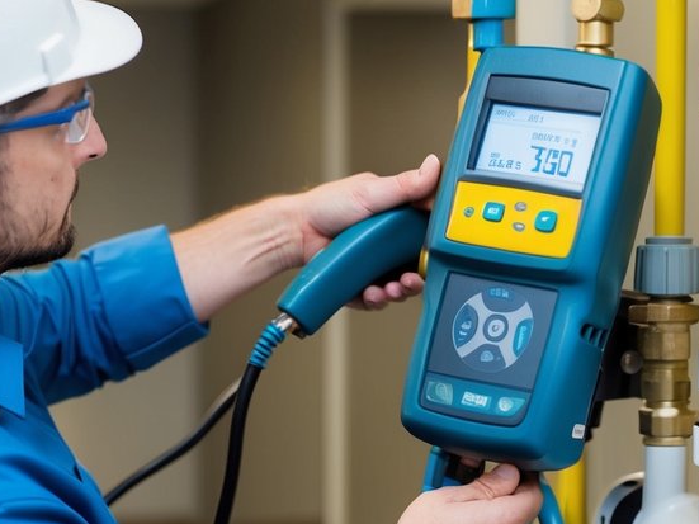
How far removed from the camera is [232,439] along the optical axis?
1016 mm

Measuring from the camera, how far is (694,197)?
1011 mm

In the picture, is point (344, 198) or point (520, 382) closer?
point (520, 382)

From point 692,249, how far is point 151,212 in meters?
2.49

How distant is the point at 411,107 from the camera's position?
1.61 m

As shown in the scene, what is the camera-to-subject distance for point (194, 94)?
10.4ft

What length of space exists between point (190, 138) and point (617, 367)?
2.42 meters

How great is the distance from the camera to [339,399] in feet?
6.42

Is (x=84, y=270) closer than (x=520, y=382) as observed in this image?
No

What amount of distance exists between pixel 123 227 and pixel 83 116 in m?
2.37

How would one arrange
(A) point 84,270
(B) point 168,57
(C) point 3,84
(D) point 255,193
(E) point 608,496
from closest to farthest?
1. (C) point 3,84
2. (E) point 608,496
3. (A) point 84,270
4. (D) point 255,193
5. (B) point 168,57

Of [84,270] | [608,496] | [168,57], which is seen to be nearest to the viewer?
[608,496]

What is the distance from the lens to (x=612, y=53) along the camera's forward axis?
3.04 feet

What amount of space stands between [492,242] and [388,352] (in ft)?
2.80

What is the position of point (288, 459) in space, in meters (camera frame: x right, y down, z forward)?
(-0.10, 0.33, 2.27)

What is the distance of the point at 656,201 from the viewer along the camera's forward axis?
36.5 inches

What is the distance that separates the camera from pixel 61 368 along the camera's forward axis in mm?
1168

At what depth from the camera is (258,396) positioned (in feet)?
8.04

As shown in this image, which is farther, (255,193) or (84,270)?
(255,193)

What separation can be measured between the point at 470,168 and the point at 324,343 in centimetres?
116

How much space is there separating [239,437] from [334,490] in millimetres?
1019

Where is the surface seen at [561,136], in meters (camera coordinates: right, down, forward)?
(0.13, -0.08, 0.85)

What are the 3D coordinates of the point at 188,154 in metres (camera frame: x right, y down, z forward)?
(-0.37, -0.25, 3.24)
